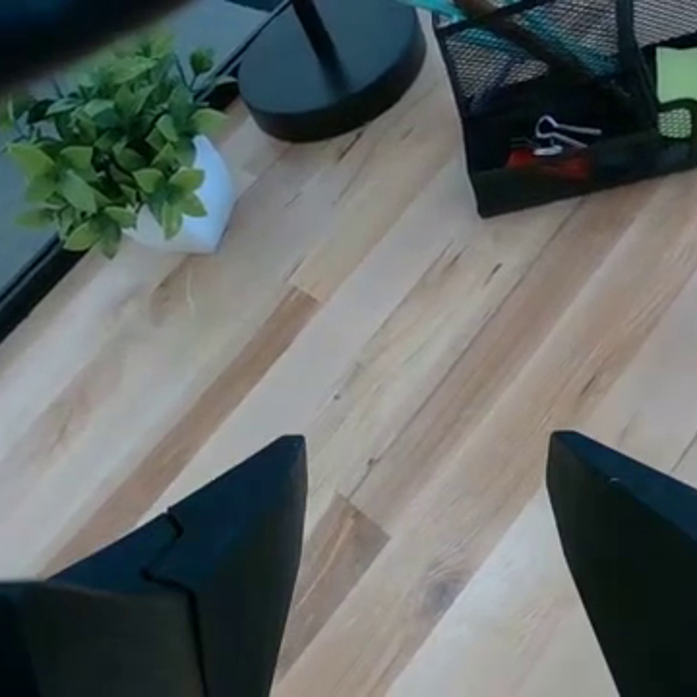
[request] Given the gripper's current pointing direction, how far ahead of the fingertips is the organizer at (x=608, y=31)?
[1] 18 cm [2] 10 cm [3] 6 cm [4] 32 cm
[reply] 4
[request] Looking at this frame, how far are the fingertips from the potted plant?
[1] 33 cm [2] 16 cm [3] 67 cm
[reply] 1
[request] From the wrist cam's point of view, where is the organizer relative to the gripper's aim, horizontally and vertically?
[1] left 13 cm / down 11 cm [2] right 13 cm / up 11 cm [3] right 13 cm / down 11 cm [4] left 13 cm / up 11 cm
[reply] 2
